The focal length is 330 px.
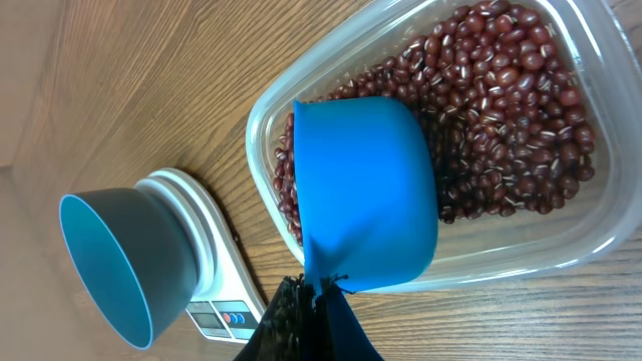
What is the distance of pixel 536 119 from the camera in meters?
0.124

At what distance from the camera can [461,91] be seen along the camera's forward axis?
0.449 ft

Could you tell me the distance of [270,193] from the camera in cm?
18.3

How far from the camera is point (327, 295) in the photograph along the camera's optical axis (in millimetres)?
79

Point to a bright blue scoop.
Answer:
(366,191)

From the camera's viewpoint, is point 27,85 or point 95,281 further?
point 27,85

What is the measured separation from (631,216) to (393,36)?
0.103 meters

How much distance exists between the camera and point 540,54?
11.6 centimetres

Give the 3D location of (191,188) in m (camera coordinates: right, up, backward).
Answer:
(-0.129, -0.009, -0.330)

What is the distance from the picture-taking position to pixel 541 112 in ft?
0.405

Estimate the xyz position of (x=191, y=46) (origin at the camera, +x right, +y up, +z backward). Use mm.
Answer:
(-116, 121, -296)

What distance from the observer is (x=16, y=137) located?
742 mm

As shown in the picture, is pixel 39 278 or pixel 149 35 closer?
pixel 149 35

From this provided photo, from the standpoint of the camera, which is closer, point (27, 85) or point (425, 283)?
point (425, 283)

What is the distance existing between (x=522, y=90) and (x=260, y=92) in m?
0.192

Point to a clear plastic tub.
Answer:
[522,255]

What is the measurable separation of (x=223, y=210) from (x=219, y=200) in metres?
0.011

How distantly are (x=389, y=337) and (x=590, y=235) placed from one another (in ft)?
0.642

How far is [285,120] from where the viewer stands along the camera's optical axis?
17.9 cm
